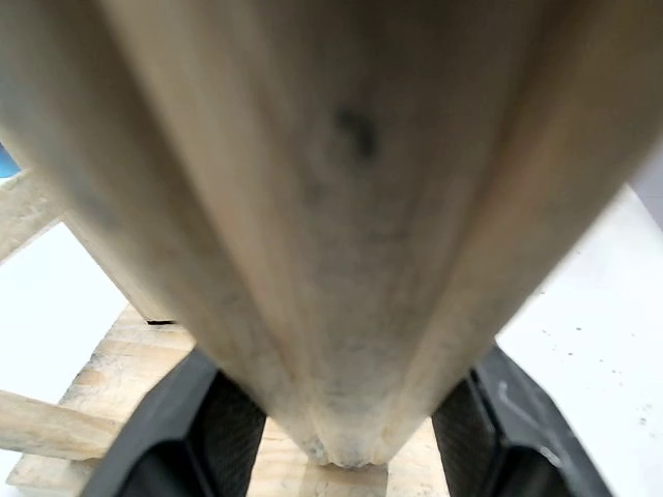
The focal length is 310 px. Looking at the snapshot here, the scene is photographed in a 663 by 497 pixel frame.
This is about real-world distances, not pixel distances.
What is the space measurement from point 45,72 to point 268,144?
0.021 meters

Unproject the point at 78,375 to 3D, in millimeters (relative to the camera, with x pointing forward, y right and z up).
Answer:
(201, -169, -66)

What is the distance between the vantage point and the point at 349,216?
3.6cm

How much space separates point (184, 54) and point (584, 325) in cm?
24.7

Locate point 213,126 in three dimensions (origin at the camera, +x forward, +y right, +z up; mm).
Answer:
(31, -13, 14)

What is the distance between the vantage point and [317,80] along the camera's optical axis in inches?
1.09

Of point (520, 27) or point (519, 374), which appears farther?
point (519, 374)

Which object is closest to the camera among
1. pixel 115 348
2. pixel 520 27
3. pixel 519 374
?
pixel 520 27

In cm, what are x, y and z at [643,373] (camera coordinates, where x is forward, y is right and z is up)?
(17.7, 17.2, -5.7)

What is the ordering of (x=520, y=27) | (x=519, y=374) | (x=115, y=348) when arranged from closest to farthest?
(x=520, y=27) < (x=519, y=374) < (x=115, y=348)

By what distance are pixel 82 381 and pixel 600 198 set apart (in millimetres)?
262

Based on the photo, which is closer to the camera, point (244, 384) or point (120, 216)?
point (120, 216)

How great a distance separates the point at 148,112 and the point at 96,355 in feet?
0.794

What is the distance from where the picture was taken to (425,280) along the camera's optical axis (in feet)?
0.141

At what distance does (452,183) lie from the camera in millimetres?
34

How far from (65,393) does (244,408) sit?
0.650 feet

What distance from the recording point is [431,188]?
0.034 m

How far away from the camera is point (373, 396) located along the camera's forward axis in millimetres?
66

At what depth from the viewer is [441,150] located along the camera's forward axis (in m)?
0.032

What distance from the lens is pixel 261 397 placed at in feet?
0.226

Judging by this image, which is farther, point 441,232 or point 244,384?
point 244,384

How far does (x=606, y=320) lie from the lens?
20.3 cm
